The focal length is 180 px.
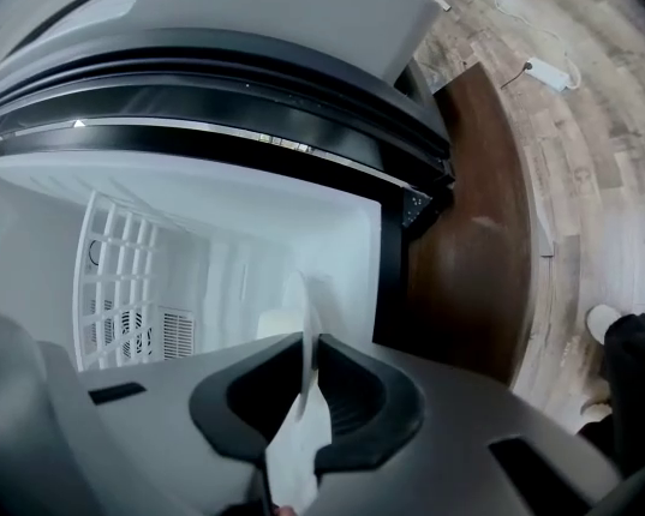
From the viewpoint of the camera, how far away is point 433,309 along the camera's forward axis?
12.0cm

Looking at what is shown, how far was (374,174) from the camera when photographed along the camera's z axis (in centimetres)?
11.4

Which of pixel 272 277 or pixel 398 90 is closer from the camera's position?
pixel 398 90

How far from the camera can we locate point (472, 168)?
0.310 ft

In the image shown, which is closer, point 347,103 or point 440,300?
point 347,103

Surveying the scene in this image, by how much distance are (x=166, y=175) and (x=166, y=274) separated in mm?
226

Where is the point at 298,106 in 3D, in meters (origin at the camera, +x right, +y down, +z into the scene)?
(-0.009, -0.061, 0.059)

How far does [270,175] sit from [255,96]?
0.146 feet

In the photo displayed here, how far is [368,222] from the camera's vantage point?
0.384ft

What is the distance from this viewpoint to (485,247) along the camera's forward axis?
8.9cm

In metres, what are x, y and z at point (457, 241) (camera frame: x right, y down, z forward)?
(0.091, -0.010, 0.107)

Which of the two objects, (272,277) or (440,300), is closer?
(440,300)

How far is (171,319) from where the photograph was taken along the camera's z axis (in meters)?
0.230

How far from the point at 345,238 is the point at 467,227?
0.085 m

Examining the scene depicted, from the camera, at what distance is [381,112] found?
6.5 centimetres

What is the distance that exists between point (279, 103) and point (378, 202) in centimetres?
8.6

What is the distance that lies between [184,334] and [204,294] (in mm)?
76

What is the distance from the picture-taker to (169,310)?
230mm

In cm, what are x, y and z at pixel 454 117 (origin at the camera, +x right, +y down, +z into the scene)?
(10.4, -10.8, 10.0)

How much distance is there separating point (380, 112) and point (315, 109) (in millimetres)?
29

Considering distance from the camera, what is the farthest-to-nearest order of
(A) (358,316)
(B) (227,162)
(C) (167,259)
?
(C) (167,259) > (A) (358,316) > (B) (227,162)

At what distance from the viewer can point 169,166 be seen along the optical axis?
7.5 cm

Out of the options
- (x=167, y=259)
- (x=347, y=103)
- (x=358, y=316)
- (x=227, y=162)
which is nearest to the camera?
(x=347, y=103)
